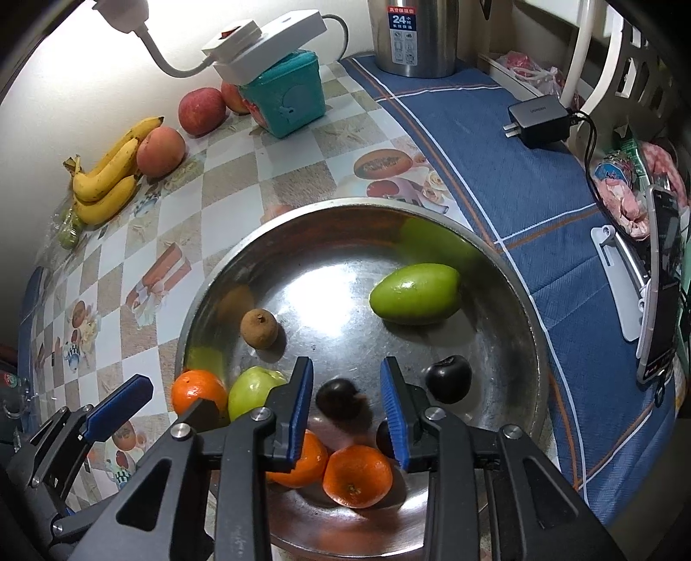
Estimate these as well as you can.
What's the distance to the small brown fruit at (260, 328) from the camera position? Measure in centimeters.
16.3cm.

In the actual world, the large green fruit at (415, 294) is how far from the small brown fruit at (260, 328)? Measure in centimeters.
9.8cm.

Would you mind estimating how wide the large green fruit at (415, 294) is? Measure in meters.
0.036m.

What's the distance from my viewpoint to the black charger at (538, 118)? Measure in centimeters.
17.1cm.

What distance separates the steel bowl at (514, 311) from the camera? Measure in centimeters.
13.5cm.

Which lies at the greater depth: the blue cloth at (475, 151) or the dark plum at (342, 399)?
The blue cloth.

